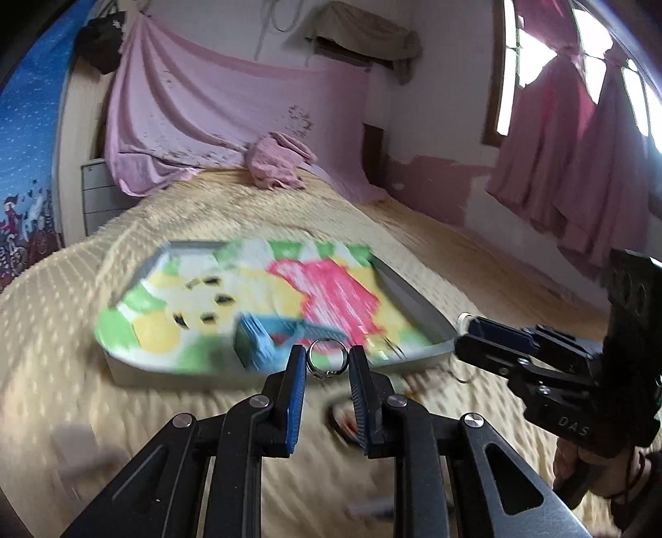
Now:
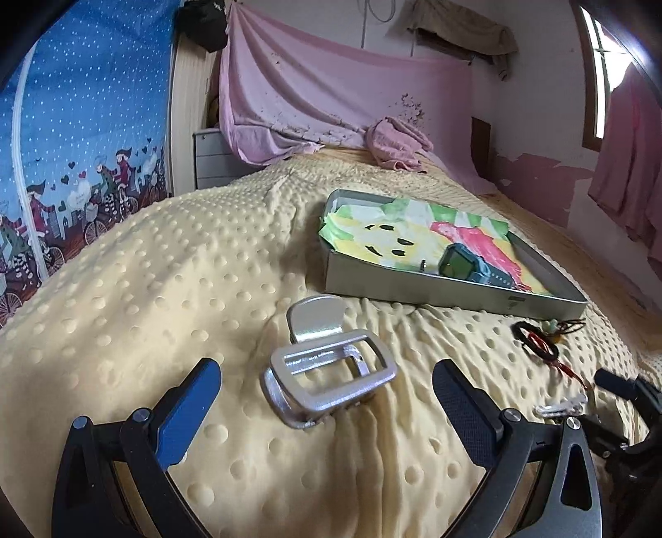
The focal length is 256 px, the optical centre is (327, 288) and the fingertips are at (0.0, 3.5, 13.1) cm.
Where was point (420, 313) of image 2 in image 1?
[204, 406]
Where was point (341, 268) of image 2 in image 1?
[116, 368]
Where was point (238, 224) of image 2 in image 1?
[63, 308]
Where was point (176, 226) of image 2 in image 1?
[18, 319]
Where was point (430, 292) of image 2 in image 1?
[211, 382]
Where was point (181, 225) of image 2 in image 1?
[21, 317]
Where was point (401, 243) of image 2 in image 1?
[220, 301]
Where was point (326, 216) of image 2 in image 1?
[135, 286]
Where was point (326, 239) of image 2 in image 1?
[101, 337]
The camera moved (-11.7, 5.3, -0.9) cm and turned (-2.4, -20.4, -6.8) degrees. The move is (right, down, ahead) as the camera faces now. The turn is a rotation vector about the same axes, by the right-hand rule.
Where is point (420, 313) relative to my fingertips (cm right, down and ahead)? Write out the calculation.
Same point in image 1: (204, 406)
Lens distortion: too large to triangulate
Estimated depth ≈ 19.4 cm
Right of the camera ≈ 7.4 cm
Down from the camera ≈ 2.0 cm
From the fingertips = (right, down, depth) - fingertips = (7.4, 2.0, 19.4) - (0.0, 3.5, 13.1) = (7.4, -1.5, 6.3) cm
Between the fingers? no
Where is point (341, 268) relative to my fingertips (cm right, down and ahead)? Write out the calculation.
Same point in image 1: (116, 368)
Lens distortion: too large to triangulate
Estimated depth ≈ 19.3 cm
Right of the camera = (x - centre x) · depth / focal length = (341 - 327) · 19.3 / 256 = 1.1 cm
Down from the camera = (y - centre y) · depth / focal length = (268 - 288) · 19.3 / 256 = -1.5 cm
From the fingertips = (right, down, depth) - fingertips = (1.1, -1.5, 19.3) - (0.0, 3.5, 13.1) = (1.1, -5.0, 6.2) cm
Between the fingers? no
